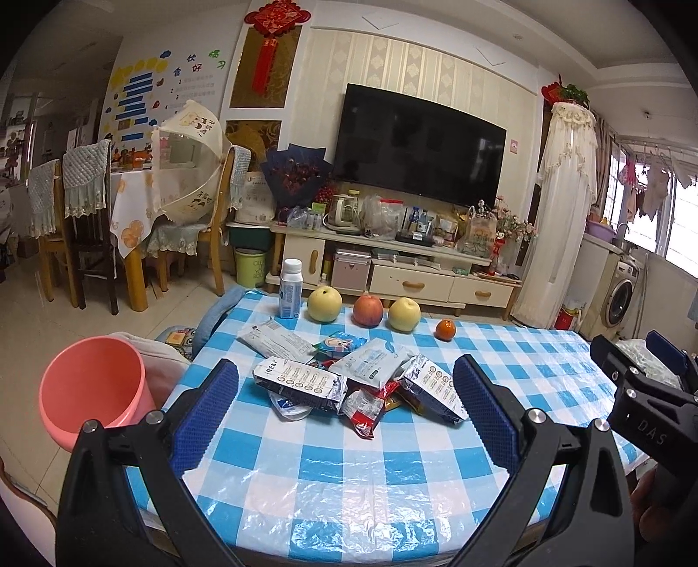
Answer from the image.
Q1. Treating the picture as a map oriented with north at the top, which is further south: the red wrapper at column 364, row 406 or the red apple at column 367, row 308?
[A] the red wrapper
[B] the red apple
A1. A

Q2. To drag a selection box from the center of the red apple at column 367, row 308 to the center of the red wrapper at column 364, row 406 in top-origin pixel coordinates, would the y displacement be negative or positive?
[A] positive
[B] negative
A2. A

Q3. If a robot cleared objects in order of distance from the camera, farthest first, would the red wrapper at column 364, row 406 be cleared before the red apple at column 367, row 308?
[A] no
[B] yes
A3. A

Q4. Would `dist(the red wrapper at column 364, row 406) < dist(the red apple at column 367, row 308)` evaluate to true, with dist measured from the camera?
[A] yes
[B] no
A4. A

